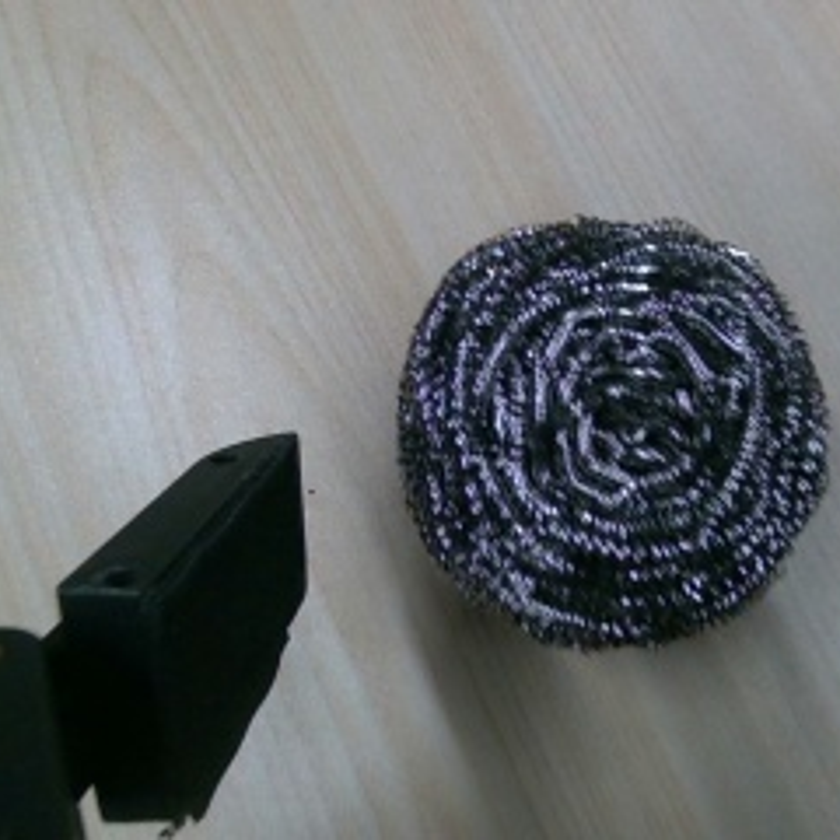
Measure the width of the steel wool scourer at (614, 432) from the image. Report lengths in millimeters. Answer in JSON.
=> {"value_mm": 58}
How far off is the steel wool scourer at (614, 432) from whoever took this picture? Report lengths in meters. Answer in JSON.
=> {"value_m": 0.102}
